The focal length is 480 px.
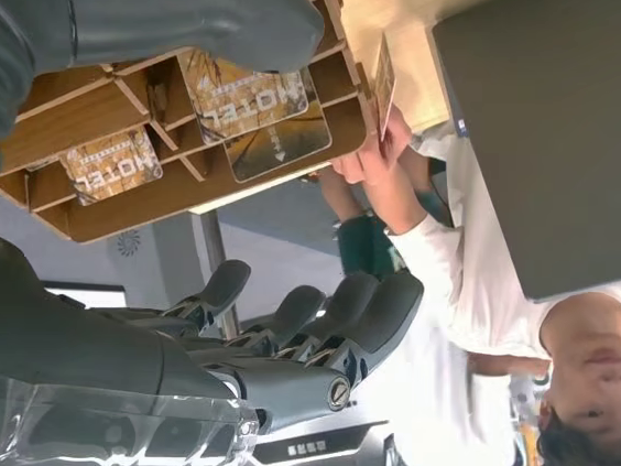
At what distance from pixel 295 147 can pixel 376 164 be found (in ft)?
0.855

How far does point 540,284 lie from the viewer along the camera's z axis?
25.4cm

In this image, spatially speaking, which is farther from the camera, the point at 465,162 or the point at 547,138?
the point at 465,162

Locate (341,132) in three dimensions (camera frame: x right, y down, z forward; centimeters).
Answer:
(1.7, -5.3, 25.5)

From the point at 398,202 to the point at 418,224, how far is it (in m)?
0.095

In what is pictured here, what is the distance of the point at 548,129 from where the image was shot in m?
0.300

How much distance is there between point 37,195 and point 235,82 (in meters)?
0.138

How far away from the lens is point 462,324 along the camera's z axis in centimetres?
83.2

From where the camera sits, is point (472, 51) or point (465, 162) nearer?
point (472, 51)

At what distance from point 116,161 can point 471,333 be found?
72.8cm

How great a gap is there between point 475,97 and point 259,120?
7.26 inches

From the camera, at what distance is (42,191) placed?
0.270 meters

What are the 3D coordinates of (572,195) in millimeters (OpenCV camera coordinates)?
(151, -22, 272)

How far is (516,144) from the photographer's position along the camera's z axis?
30.4 cm

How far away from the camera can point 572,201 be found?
0.888ft

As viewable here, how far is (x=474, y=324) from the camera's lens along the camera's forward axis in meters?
0.823

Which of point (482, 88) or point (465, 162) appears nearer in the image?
point (482, 88)

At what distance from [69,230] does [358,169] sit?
290 millimetres

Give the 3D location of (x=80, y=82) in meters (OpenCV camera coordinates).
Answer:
(-0.103, -0.068, 0.215)

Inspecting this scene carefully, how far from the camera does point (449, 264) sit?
823mm

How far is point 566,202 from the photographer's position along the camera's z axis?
272 millimetres
